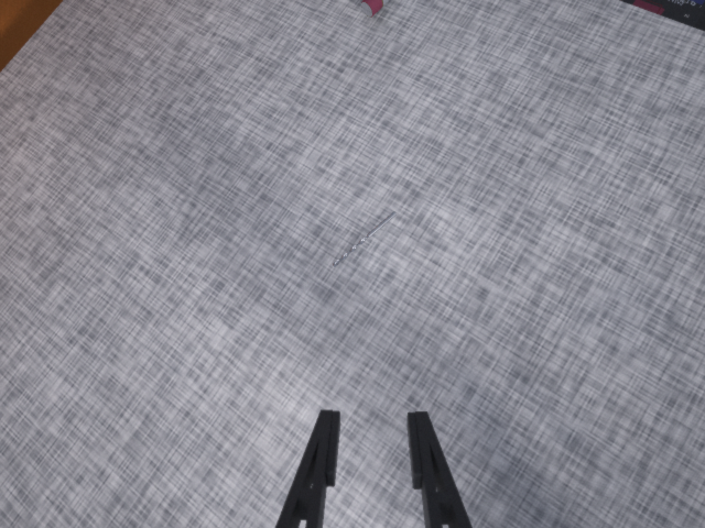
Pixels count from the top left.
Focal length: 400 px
Question: I want to know how far the point at [553, 163] is from the point at [281, 139].
a) 21.2 centimeters
b) 45.7 centimeters
c) 4.5 centimeters
d) 9.8 centimeters
Answer: a)

Question: From the camera, how far is the point at [281, 139]?
a) 15.4 centimeters
b) 32.9 centimeters
Answer: b)

Question: depth from camera for the point at [511, 81]
a) 31.3 centimeters
b) 17.3 centimeters
c) 56.9 centimeters
d) 9.5 centimeters
Answer: a)

Question: What is the distance between the camera and the point at [459, 4]?
a) 33.7 centimeters
b) 75.7 centimeters
c) 50.5 centimeters
Answer: a)

